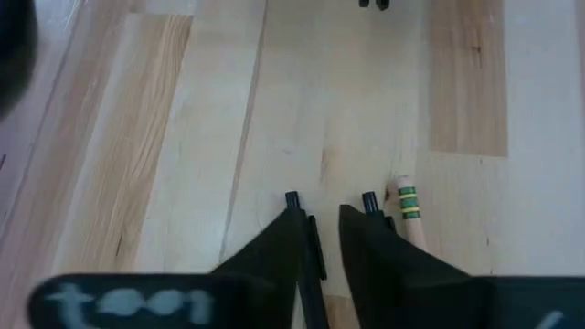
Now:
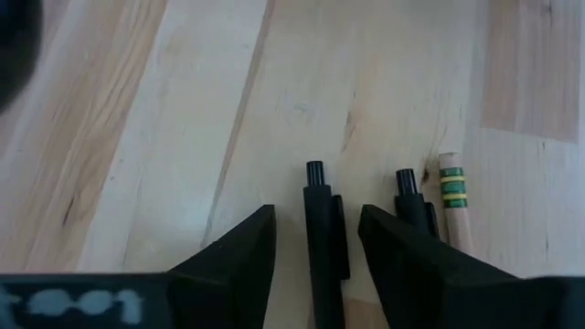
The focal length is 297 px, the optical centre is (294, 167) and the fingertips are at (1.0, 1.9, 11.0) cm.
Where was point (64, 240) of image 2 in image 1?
[118, 267]
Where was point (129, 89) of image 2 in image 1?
[155, 147]
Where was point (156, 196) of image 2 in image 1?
[182, 230]
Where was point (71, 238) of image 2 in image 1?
[123, 264]
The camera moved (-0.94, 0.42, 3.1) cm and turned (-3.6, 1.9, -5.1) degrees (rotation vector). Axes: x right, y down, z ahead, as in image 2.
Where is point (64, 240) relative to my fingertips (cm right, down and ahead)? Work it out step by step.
Match in image 1: (118, 267)
Lens distortion: small
Without the rotation = (118, 267) rotated by (3.6, -1.9, 5.1) degrees = (100, 232)
Disparity in x = 100 - 64 = 36 px
Pixels from centre = 100 - 294 = -194 px
Depth = (focal length * move right - pixels from centre * move ahead) / disparity = (297 * (-0.94) - (-194) * 3.1) / 36 = (-279.18 - (-601.4)) / 36 = 322.22 / 36 = 9.0 cm
Right of the camera = (x - centre x) * depth / focal length = (64 - 294) * 9.0 / 297 = -7.0 cm
Down from the camera = (y - centre y) * depth / focal length = (240 - 167) * 9.0 / 297 = 2.2 cm
From the fingertips = (right, down, depth) - fingertips = (-7.0, 2.2, 9.0) - (1.0, 1.9, 11.0) = (-8.0, 0.3, -2.0) cm
If I closed now, would that point be between the fingertips? no
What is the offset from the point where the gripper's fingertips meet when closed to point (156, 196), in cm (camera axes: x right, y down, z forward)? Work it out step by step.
Match in image 1: (182, 230)
Lens distortion: small, but there's too little parallax to triangulate reliably
Estimated depth ~ 9.2 cm
Right of the camera = (x - centre x) * depth / focal length = (156 - 294) * 9.2 / 297 = -4.3 cm
Down from the camera = (y - centre y) * depth / focal length = (196 - 167) * 9.2 / 297 = 0.9 cm
From the fingertips = (right, down, depth) - fingertips = (-4.3, 0.9, 9.2) - (1.0, 1.9, 11.0) = (-5.3, -1.0, -1.8) cm
If I closed now, would that point be between the fingertips? no
